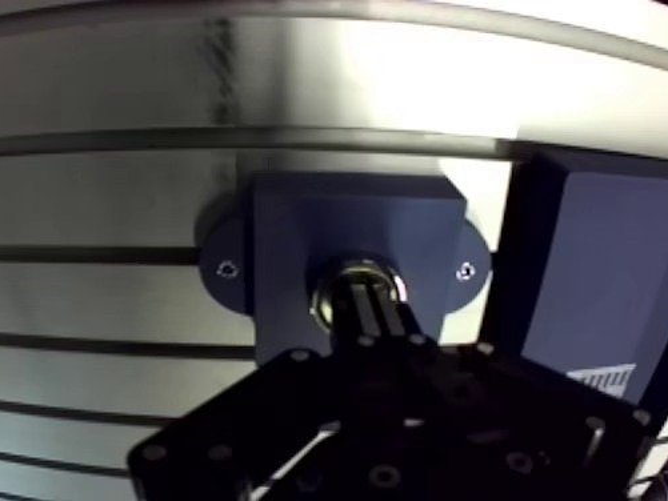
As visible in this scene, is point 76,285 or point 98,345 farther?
point 98,345

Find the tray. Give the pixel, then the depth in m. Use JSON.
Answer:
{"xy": [635, 267], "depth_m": 0.222}

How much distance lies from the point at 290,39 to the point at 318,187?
0.05 meters

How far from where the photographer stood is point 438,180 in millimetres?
190

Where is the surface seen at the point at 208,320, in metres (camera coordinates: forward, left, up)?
(0.219, 0.055, -0.031)

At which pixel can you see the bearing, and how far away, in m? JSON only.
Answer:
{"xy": [344, 271], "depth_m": 0.178}

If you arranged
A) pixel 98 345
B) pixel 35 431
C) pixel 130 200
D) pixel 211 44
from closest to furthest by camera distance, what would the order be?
pixel 211 44 < pixel 130 200 < pixel 98 345 < pixel 35 431

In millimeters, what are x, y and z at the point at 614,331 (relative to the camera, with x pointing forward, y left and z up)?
(239, -149, -41)

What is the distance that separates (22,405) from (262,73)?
223 millimetres

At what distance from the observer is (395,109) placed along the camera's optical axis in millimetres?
183

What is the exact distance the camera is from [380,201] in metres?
0.17

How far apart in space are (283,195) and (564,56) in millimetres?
124

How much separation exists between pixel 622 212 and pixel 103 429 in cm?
28.5

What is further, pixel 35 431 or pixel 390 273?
pixel 35 431

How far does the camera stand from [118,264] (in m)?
0.20

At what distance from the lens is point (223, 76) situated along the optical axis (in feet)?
0.56

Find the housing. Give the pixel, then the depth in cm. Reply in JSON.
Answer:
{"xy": [355, 213], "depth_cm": 17.5}

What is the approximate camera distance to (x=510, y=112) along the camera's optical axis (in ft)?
0.61

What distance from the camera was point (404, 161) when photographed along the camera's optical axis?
193mm

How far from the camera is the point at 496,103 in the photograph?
18.5 cm
